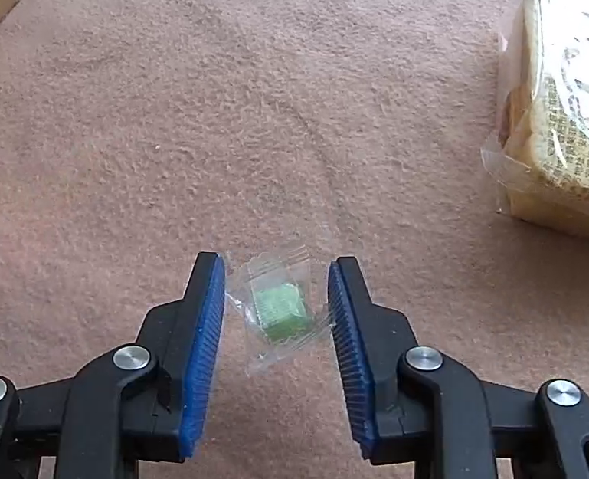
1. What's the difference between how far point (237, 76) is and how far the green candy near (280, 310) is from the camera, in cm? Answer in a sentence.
Taking the green candy near (280, 310) as the reference, point (237, 76) is farther away by 8.1 cm.
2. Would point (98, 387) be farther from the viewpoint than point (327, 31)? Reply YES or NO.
NO
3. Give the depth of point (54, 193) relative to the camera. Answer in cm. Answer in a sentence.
The distance from the camera to point (54, 193) is 17.9 cm.
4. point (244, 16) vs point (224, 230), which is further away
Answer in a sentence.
Out of point (244, 16) and point (224, 230), the one further from the camera is point (244, 16).
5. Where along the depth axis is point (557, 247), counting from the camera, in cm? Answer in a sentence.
The camera's distance to point (557, 247) comes out to 15.3 cm.
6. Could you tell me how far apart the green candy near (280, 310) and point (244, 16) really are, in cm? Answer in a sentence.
In the real scene, the green candy near (280, 310) and point (244, 16) are separated by 16.4 cm, point to point.
